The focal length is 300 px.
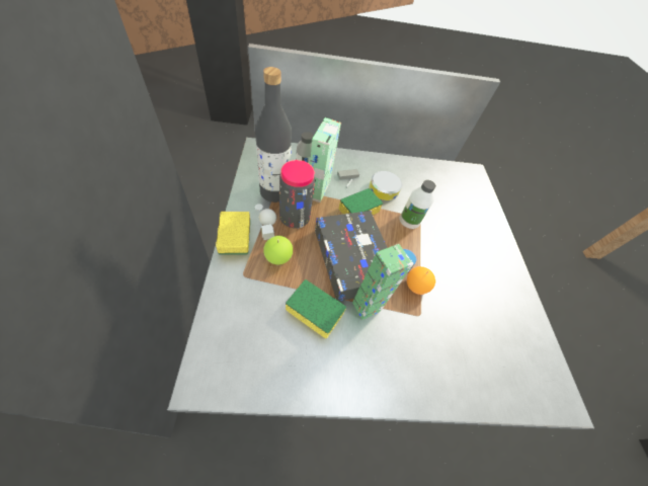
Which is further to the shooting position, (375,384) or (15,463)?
(15,463)

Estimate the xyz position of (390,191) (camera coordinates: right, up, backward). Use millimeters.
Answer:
(173, 133, -781)

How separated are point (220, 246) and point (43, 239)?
0.946ft

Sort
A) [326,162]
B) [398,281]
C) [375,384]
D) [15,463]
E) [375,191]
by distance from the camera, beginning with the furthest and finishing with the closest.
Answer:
[15,463], [375,191], [326,162], [375,384], [398,281]

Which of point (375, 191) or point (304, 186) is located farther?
point (375, 191)

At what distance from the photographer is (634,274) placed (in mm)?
1977

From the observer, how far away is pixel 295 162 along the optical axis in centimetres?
62.7

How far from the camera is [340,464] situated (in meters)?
1.21

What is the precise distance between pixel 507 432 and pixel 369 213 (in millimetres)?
1333

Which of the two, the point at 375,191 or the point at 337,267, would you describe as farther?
the point at 375,191

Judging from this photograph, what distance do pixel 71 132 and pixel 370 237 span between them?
2.004 feet

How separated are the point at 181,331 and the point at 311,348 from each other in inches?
33.82

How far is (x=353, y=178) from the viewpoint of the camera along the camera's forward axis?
844 mm

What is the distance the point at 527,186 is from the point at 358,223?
2.32 metres

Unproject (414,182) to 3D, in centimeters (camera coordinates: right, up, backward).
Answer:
(26.1, 17.4, -86.4)

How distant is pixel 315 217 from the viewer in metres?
0.74

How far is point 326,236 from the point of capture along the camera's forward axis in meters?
0.65

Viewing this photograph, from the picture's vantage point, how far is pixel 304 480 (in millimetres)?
1164

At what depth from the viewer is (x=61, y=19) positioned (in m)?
0.51

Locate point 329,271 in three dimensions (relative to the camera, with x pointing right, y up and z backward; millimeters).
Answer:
(12, -61, -639)

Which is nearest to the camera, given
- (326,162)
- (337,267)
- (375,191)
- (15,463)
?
(337,267)

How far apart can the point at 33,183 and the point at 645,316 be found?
2.79 m

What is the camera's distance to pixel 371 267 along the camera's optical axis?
1.640 feet
